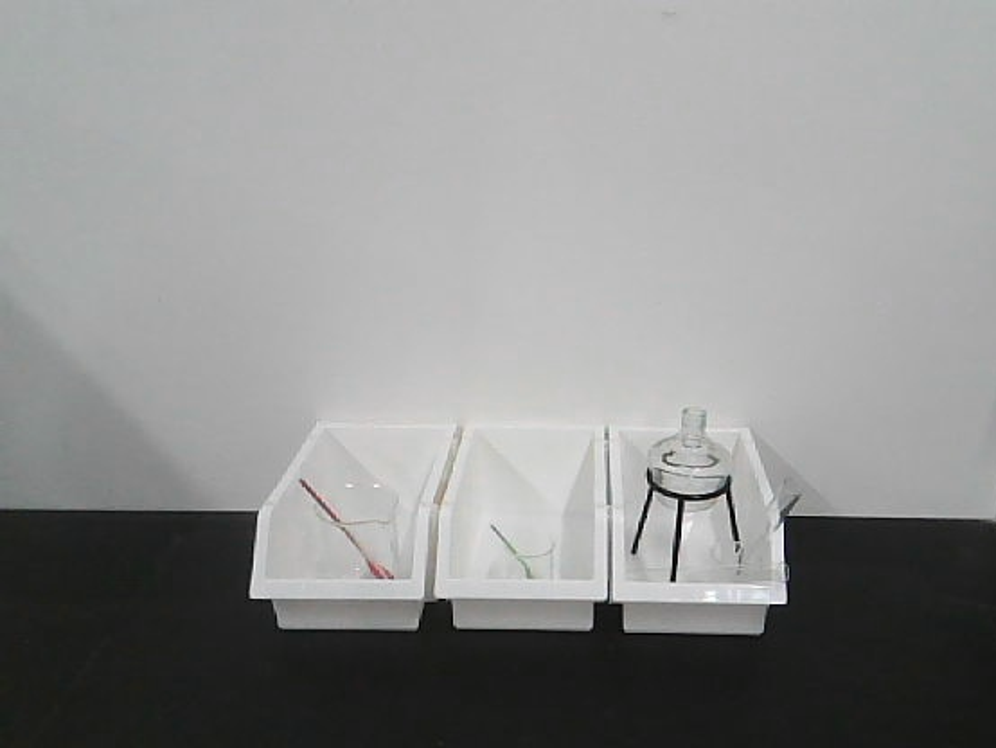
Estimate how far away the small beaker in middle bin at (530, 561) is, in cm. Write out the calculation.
Edge pixels: (502, 561), (558, 561)
Real span ≈ 5.8 cm
Span in pixels = 558 - 502 = 56 px
Focal length ≈ 880 px
Distance from the camera = focal length × real span / span in pixels = 880 × 5.8 / 56 = 91.1 cm
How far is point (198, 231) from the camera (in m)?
0.90
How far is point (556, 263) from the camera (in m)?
0.90
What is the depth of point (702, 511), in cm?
99.9
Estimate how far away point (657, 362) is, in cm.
94.0
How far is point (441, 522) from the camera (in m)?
0.81
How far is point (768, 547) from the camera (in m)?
0.80
